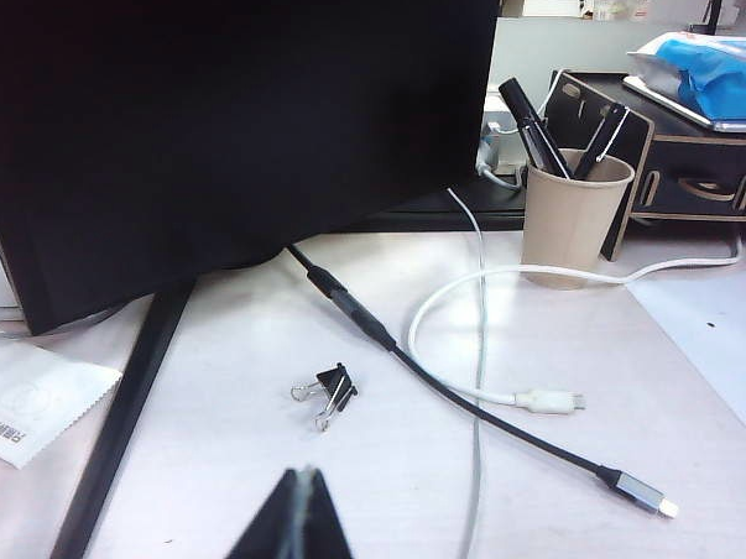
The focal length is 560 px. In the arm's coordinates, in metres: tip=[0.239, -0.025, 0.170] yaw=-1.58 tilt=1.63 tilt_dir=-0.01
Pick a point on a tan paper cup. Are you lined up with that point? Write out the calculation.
Tan paper cup: pixel (568, 212)
Where the gripper would land, going straight down: below the image
Error right in the image: about 0.160 m
Error up in the image: about 0.313 m
Image right, in the arm's axes = (cos(yaw), sin(yaw)) = (cos(-1.58), sin(-1.58)) = (-0.009, -1.000)
Image up, in the arm's axes = (-sin(yaw), cos(yaw)) = (1.000, -0.009)
Move = error right * image right + error up * image up = 0.160 * (-0.009, -1.000) + 0.313 * (1.000, -0.009) = (0.312, -0.163) m
Goal = tip + move = (0.239, -0.025) + (0.312, -0.163) = (0.551, -0.188) m
Length of the move = sqrt(0.312^2 + (-0.163)^2) = 0.352 m
Lined up (within 0.02 m)? 0.352 >= 0.02, so no
